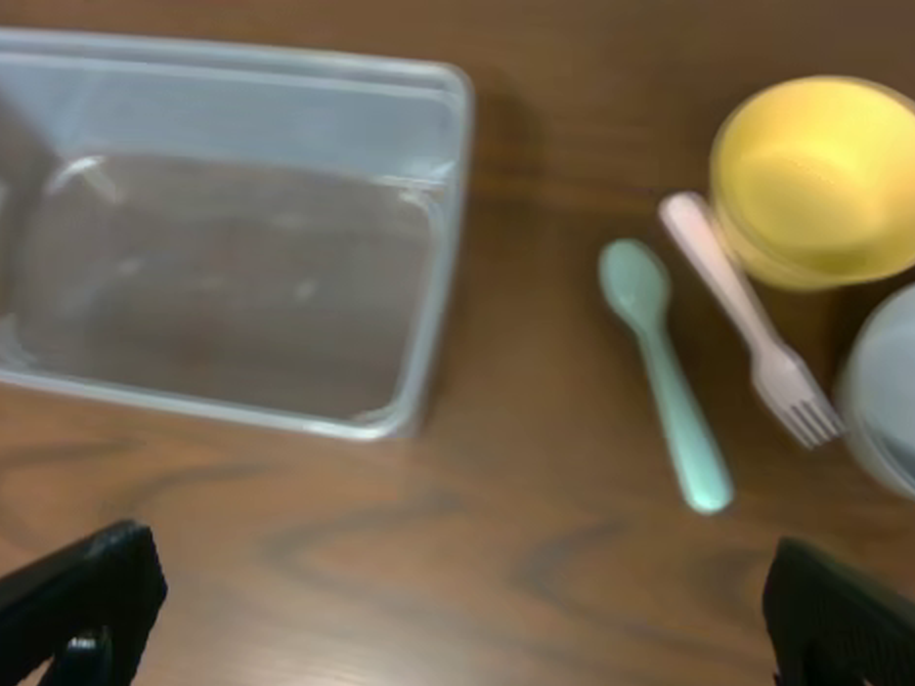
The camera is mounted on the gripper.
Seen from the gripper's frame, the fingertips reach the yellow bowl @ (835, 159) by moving 9 inches right, 1 inch up and 12 inches forward.
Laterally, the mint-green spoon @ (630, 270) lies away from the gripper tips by 4 inches right.
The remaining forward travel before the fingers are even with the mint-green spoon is 11 inches.
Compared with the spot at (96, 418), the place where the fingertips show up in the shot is lower.
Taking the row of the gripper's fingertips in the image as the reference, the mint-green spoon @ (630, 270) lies above it.
